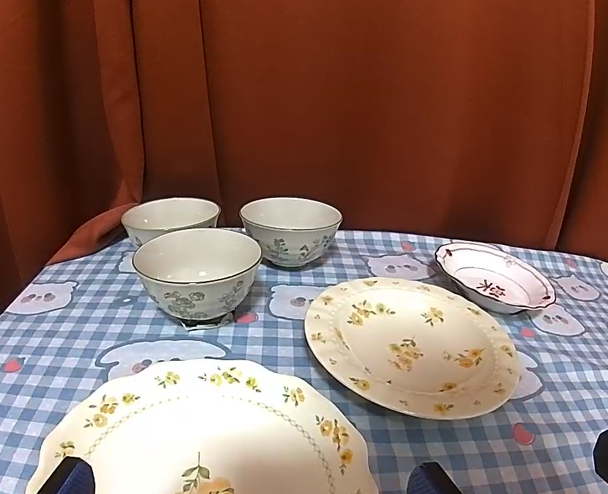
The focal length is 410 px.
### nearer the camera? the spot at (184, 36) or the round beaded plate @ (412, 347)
round beaded plate @ (412, 347)

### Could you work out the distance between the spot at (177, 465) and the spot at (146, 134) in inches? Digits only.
17.5

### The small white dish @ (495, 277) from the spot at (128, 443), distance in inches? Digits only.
20.1

